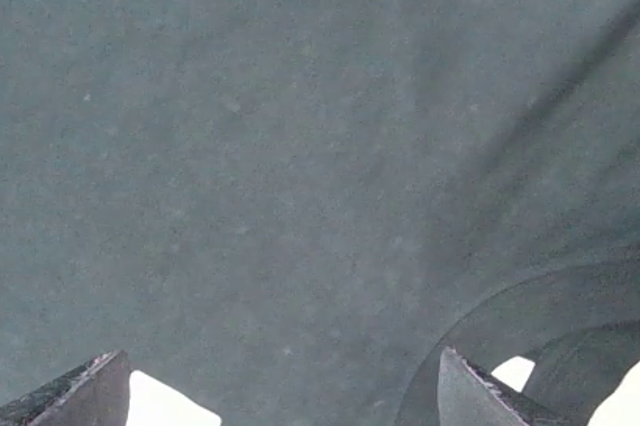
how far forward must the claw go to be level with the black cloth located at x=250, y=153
14.0 cm
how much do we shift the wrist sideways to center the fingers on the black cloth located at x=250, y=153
1.9 cm left
